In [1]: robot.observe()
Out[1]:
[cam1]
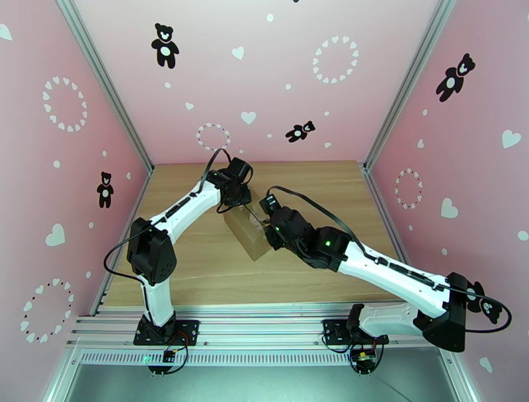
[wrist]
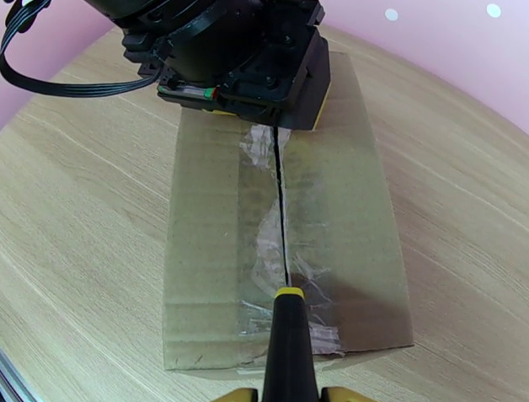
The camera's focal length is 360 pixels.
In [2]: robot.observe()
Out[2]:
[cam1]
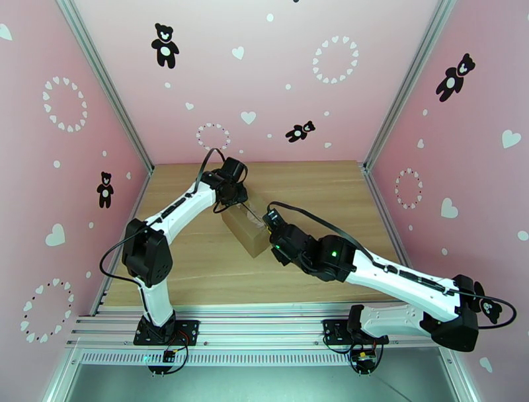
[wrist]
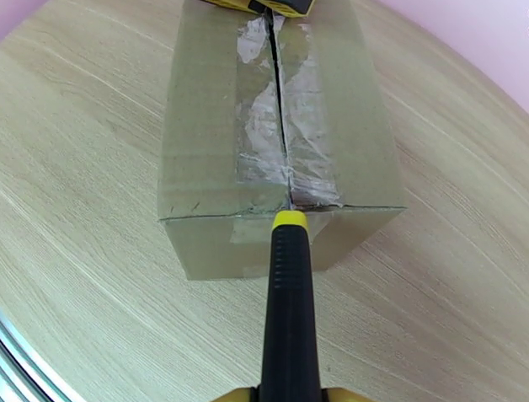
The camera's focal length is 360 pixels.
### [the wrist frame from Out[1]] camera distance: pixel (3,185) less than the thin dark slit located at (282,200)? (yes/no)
no

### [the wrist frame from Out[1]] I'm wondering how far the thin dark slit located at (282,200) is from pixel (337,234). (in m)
0.036 metres

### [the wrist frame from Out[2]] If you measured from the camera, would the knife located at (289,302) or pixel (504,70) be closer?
the knife located at (289,302)

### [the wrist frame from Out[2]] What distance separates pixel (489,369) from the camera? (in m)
0.309 metres

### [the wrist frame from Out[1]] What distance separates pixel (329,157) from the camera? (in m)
0.212 metres

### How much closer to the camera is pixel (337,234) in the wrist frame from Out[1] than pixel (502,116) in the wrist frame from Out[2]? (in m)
0.278 metres

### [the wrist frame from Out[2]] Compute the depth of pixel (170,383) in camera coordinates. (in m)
0.275 metres

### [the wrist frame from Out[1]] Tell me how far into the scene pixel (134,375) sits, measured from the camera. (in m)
0.297 metres

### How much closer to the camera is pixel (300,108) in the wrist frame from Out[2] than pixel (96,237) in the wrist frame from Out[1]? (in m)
0.179 metres

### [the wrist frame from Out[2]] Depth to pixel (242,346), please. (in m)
0.297 metres

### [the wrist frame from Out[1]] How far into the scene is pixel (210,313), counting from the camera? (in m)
0.163 metres

